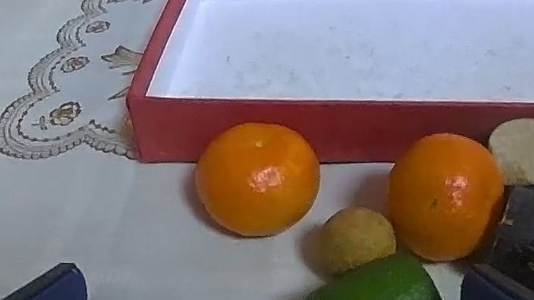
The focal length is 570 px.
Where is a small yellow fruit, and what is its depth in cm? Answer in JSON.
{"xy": [356, 237], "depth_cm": 18.3}
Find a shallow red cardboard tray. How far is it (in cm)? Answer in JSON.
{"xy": [174, 130], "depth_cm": 24.0}
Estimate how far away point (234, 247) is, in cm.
20.8
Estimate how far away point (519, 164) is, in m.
0.198
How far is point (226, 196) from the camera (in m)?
0.199
